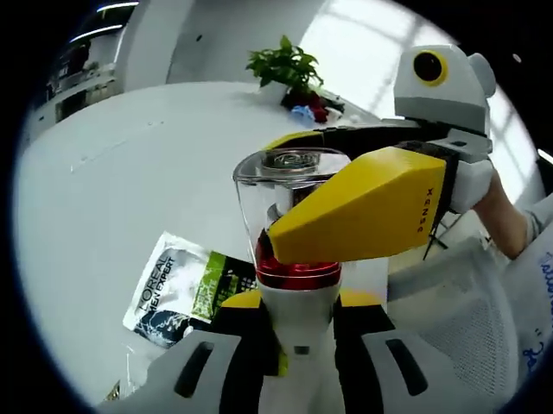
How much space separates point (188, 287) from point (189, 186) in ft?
0.502

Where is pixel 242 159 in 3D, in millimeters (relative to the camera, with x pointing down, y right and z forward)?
(-105, -101, 338)

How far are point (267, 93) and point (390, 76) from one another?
1.717 metres

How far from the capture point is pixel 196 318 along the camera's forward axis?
129 millimetres

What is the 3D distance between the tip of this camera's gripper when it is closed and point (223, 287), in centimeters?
8.1

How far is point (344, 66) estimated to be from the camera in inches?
59.85

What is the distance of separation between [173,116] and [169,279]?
0.457 meters

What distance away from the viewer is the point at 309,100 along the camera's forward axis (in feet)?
2.570

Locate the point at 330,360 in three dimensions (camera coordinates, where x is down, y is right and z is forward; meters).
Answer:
(0.155, 0.038, 0.142)

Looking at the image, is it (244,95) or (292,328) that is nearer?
(292,328)

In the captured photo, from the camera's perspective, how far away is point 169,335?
10.5cm

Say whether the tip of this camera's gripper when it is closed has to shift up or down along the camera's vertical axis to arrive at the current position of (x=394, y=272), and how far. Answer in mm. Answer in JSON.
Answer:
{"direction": "down", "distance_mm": 48}

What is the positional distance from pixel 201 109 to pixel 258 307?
1.997 feet

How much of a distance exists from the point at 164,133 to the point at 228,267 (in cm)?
35.0

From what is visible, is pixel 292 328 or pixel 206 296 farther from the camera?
pixel 206 296

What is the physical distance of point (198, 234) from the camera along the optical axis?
0.194 metres

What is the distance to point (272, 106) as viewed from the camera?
2.542 ft

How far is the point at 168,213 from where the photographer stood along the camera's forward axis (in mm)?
193

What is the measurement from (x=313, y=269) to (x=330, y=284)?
0.011 meters

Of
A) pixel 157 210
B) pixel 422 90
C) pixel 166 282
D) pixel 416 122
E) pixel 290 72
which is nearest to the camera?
pixel 422 90

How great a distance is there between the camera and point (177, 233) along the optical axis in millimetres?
182

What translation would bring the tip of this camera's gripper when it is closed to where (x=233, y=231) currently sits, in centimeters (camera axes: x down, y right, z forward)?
(-2.7, -7.2, 9.4)

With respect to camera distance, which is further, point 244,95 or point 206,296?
point 244,95

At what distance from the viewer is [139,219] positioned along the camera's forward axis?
16.7 centimetres

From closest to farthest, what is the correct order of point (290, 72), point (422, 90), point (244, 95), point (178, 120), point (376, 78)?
point (422, 90) < point (178, 120) < point (290, 72) < point (244, 95) < point (376, 78)

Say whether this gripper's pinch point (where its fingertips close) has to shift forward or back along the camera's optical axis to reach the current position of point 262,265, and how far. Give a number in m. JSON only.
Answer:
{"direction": "back", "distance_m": 0.050}

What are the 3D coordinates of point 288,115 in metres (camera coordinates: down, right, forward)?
(-0.433, -0.026, 0.732)
